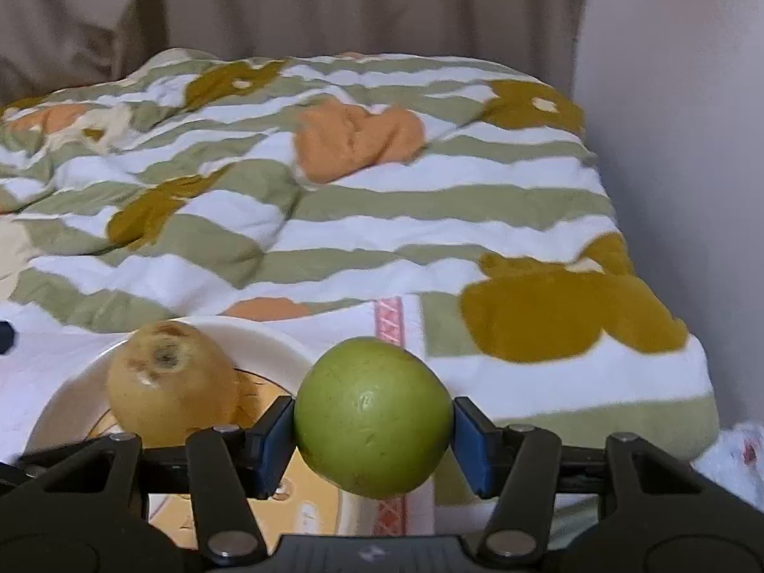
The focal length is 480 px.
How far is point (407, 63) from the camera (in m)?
1.003
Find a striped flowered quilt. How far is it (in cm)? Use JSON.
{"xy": [312, 196], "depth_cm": 70.3}
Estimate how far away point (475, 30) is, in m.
1.131
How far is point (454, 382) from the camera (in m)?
0.408
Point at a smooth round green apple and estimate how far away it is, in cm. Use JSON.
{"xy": [372, 414], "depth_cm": 11.8}
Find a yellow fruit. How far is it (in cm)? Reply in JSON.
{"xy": [171, 383], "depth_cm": 20.9}
